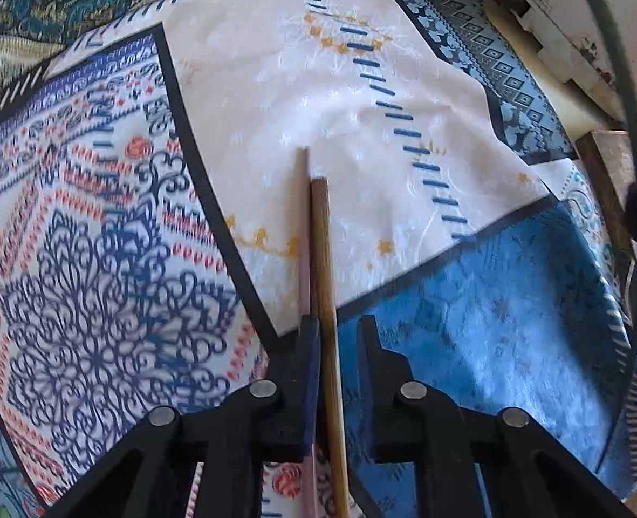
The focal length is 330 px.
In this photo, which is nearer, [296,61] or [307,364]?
[307,364]

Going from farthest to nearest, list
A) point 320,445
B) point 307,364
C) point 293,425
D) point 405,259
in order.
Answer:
point 405,259
point 320,445
point 307,364
point 293,425

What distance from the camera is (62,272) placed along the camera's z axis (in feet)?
0.403

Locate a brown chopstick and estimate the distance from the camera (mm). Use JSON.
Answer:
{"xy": [323, 263], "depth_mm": 138}

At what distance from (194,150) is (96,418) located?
5.27 inches

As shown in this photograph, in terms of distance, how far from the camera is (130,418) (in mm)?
117

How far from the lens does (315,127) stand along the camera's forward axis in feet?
0.496

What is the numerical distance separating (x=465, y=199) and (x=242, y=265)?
0.376ft

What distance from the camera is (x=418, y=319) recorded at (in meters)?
0.143

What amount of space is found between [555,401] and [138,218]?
0.794 feet

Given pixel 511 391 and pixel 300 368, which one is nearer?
pixel 300 368

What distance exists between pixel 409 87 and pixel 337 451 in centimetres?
18.6

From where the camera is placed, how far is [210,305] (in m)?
0.132

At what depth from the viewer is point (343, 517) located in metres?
0.118

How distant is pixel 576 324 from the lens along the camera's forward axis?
155 mm

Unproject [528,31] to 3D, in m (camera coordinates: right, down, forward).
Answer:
(0.188, -0.206, 0.202)

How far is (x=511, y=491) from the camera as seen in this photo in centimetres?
4.7

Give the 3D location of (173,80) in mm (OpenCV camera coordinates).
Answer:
(-79, -94, 146)
